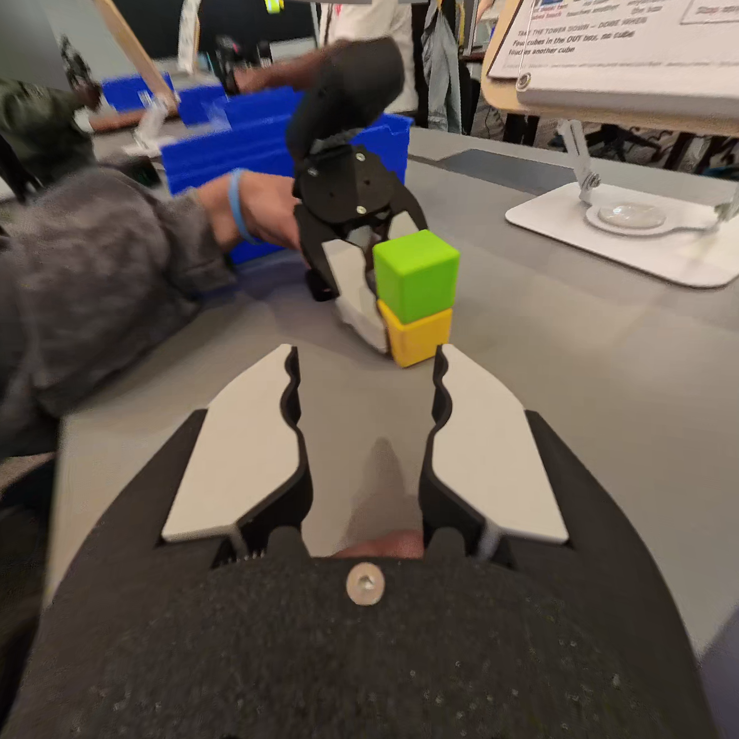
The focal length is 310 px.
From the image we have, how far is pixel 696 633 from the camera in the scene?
0.416ft

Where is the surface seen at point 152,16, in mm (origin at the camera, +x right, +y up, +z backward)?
(-1811, 2949, -2589)

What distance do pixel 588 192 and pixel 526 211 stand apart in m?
0.081

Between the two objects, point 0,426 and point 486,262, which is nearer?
point 0,426

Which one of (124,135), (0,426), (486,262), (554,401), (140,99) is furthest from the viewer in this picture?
(140,99)

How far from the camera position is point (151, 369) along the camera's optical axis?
269 millimetres

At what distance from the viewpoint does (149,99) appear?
1451 mm

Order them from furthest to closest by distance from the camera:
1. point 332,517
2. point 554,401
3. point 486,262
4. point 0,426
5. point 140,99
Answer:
1. point 140,99
2. point 486,262
3. point 0,426
4. point 554,401
5. point 332,517

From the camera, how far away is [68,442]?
224mm

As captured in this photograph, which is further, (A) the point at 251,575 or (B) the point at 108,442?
(B) the point at 108,442

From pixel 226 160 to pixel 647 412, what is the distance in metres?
0.572

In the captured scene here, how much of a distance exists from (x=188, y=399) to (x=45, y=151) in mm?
2218

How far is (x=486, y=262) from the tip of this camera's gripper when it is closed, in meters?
0.248

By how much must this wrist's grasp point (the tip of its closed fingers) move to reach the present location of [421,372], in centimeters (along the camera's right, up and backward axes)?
(4.0, -1.2, -9.2)

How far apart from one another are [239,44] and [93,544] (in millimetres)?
4292

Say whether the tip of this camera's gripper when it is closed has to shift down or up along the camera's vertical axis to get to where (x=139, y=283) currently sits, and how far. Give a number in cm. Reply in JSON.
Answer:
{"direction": "up", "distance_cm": 5.7}

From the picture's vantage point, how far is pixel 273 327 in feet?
0.955

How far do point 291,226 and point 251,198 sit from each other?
1.98 inches

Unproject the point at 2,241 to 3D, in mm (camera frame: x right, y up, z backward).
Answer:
(-290, 101, -244)

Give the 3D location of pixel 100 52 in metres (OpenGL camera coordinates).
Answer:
(-2.695, 3.177, -3.108)

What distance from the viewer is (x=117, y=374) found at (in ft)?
0.879

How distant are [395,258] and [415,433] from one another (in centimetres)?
11.1

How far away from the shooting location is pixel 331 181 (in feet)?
0.744

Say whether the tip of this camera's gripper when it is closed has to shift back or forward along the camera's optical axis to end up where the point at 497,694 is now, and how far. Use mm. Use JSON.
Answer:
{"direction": "back", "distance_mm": 104}

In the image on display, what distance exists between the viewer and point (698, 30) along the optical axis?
20.4 cm

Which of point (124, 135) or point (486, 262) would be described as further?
point (124, 135)

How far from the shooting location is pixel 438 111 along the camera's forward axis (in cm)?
112.7
